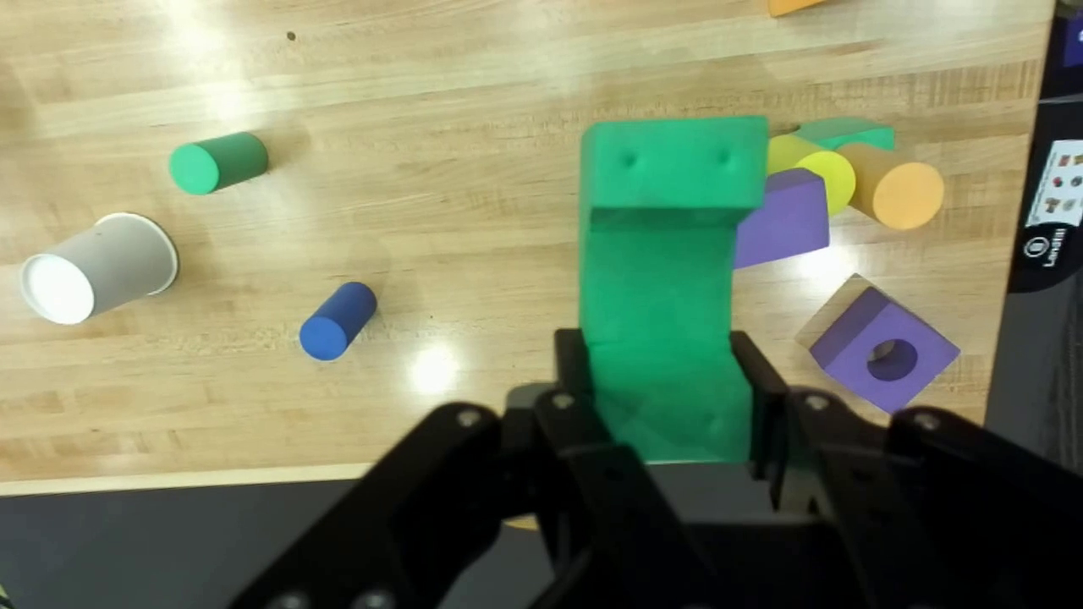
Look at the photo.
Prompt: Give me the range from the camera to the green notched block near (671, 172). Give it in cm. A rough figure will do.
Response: Around 13 centimetres

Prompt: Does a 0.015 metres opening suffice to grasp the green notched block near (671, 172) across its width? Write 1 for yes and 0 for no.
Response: 0

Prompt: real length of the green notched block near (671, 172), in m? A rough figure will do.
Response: Around 0.08 metres

